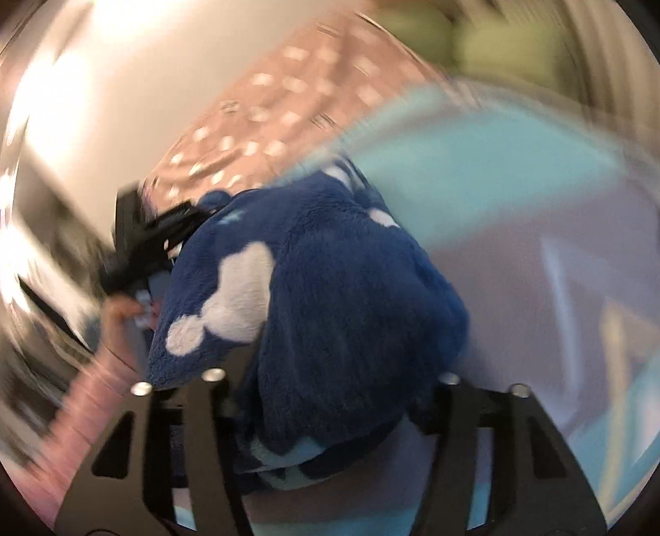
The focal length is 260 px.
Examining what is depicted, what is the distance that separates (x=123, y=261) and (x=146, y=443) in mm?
198

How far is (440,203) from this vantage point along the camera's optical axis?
214mm

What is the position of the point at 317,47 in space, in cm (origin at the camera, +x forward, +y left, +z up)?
(80.9, 5.7, 95.9)

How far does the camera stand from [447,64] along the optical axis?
753mm

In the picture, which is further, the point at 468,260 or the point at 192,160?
the point at 192,160

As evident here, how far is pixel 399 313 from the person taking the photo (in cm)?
7.9

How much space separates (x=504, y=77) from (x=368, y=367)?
3.014 feet

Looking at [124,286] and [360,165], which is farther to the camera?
[360,165]

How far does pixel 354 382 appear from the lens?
7.6 centimetres

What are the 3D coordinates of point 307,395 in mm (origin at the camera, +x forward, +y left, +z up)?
(77, 7, -42)

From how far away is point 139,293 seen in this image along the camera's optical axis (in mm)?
192

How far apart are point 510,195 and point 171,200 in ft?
4.48

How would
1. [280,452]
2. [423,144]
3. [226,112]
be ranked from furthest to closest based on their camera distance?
[226,112] → [423,144] → [280,452]

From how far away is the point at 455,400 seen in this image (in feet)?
0.21

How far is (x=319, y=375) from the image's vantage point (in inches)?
3.12

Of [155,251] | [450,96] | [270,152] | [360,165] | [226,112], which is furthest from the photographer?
[226,112]

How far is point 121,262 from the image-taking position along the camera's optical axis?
176 millimetres

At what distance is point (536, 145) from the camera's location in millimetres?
220

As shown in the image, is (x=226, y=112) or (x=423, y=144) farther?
(x=226, y=112)

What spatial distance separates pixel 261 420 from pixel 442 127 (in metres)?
0.43

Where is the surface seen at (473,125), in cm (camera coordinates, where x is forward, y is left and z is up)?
(30.7, -22.4, 22.0)

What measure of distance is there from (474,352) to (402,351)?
0.08m

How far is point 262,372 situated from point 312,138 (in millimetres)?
827
